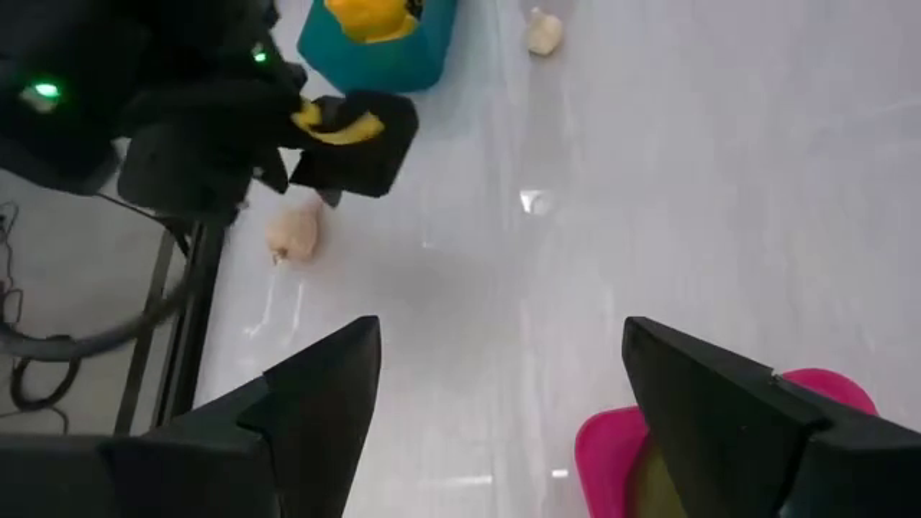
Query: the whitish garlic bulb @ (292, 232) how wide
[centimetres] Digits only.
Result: 4.0
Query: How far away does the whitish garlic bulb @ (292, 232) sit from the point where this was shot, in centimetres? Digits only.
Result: 37.4
